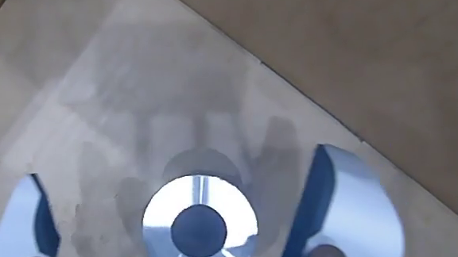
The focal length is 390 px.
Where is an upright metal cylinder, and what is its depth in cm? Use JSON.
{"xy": [198, 231], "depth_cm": 12.4}
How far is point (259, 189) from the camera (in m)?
0.17
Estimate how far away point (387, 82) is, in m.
0.11
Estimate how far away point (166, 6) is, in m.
0.17
